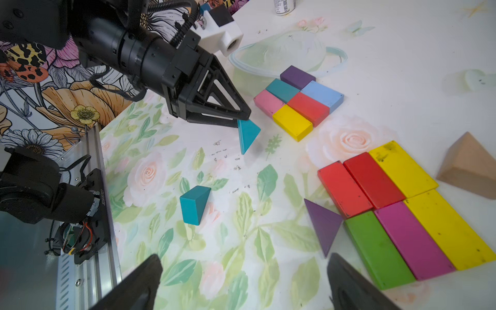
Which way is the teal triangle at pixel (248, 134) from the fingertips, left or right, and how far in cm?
Right 0.4 cm.
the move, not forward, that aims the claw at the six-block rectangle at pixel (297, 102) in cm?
Right 8.4 cm and up 4.3 cm.
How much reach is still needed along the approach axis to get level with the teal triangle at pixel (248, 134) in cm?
17.4 cm.
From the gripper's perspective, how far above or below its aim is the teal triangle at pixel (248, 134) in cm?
Up 1.0 cm.
